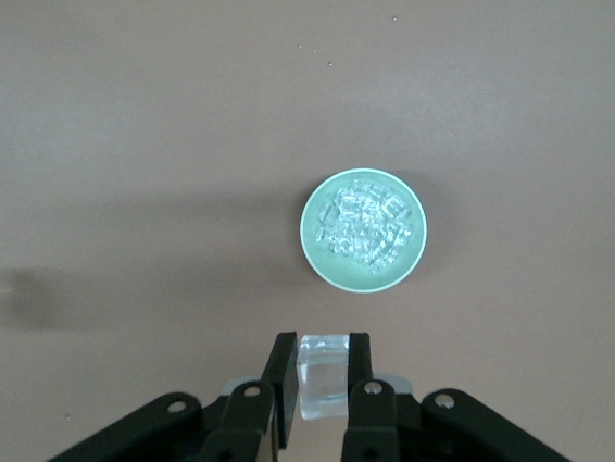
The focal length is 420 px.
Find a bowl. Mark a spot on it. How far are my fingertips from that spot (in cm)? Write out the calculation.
Where the fingertips would meet: pixel (322, 355), depth ≈ 16.4 cm
Bowl: pixel (339, 271), depth ≈ 47.8 cm
Ahead = object depth − fingertip depth = 47.8 − 16.4 = 31.4 cm
Right of the fingertips ≈ -0.1 cm
Down from the fingertips ≈ 1.8 cm
Straight-line distance = √(ahead² + right² + down²) = √(31.4² + (-0.1)² + 1.8²) = 31.5 cm
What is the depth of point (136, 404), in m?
0.54
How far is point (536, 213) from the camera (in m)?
0.49
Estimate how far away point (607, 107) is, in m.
0.47
